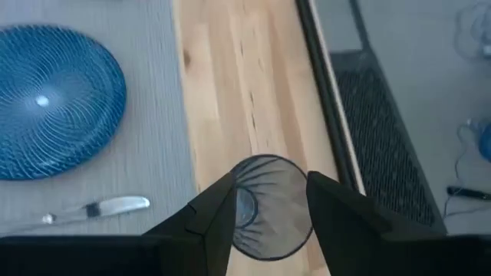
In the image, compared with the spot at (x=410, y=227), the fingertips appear higher.
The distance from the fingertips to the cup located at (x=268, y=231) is 277 mm.
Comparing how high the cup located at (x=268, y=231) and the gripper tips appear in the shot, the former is lower.
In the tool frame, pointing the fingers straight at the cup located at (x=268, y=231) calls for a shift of 22 mm right and 195 mm down.
